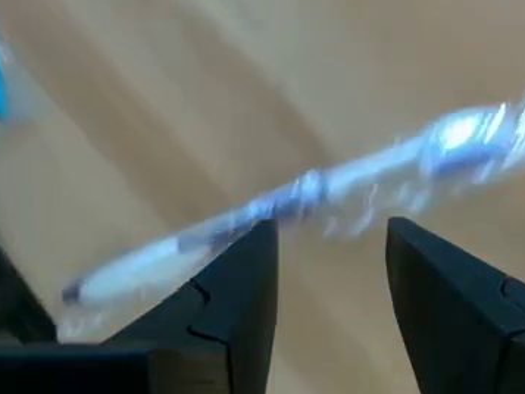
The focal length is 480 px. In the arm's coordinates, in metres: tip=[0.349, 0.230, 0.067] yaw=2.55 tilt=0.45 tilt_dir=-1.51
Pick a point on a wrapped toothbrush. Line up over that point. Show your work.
Wrapped toothbrush: at (313, 188)
Going straight down, the gripper lands at: (379, 208)
Offset right in the image ≈ -0.025 m
Offset up in the image ≈ 0.006 m
Image right, in the arm's axes = (cos(yaw), sin(yaw)) = (cos(2.55), sin(2.55)) = (-0.830, 0.558)
Image up, in the arm's axes = (-sin(yaw), cos(yaw)) = (-0.558, -0.830)
Move = offset right × image right + offset up × image up = -0.025 × (-0.830, 0.558) + 0.006 × (-0.558, -0.830) = (0.017, -0.019) m
Goal = tip + move = (0.349, 0.230) + (0.017, -0.019) = (0.366, 0.211) m
Distance to move = √(0.017² + (-0.019)²) = 0.025 m
Already lined up (within 0.02 m)? 0.025 ≥ 0.02, so no
